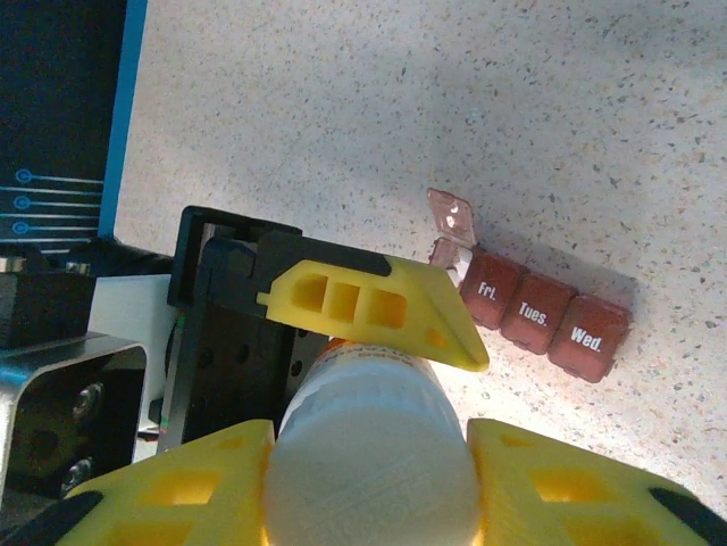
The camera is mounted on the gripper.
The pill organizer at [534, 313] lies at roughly 238mm from the camera.
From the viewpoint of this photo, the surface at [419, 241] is 306mm away.
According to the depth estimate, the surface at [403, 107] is 306mm from the camera.
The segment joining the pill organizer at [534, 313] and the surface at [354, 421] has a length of 187mm.
